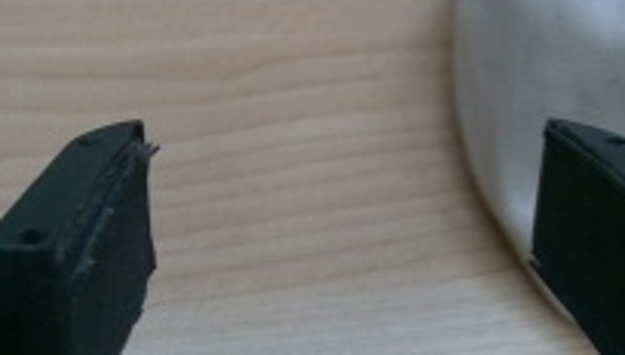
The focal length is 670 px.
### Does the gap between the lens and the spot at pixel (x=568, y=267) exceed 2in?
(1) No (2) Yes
2

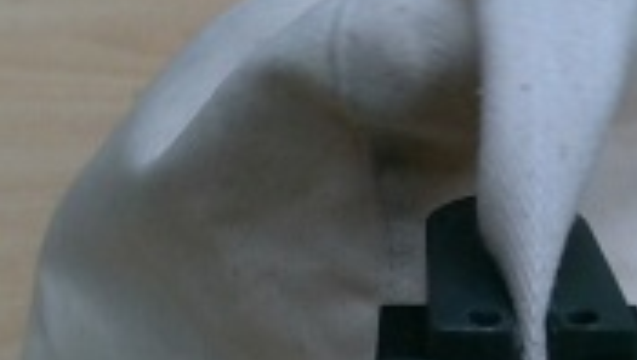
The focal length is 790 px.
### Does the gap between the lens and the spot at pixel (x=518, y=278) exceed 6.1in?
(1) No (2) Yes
1

